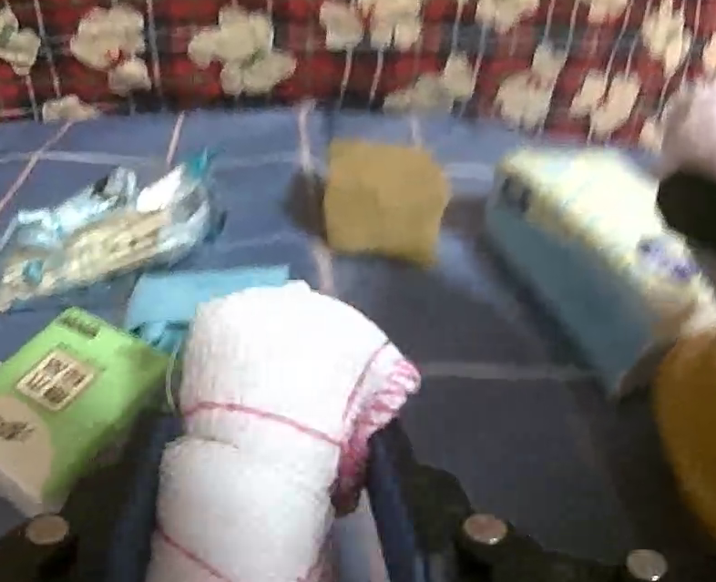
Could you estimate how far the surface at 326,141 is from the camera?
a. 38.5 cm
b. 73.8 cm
a

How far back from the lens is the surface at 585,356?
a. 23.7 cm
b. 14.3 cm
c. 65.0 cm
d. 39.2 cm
a

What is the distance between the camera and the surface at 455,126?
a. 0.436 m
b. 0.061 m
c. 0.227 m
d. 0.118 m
a

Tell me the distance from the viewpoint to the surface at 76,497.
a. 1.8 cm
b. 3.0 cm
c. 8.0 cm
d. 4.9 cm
c

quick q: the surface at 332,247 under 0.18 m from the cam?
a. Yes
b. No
b

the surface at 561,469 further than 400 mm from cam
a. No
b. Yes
a

